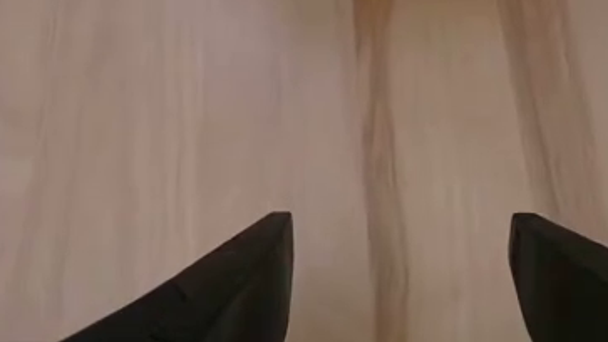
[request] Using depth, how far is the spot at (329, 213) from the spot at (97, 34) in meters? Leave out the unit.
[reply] 0.093
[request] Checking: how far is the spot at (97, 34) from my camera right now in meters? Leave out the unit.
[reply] 0.175
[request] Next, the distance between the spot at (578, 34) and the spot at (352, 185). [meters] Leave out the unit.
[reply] 0.090
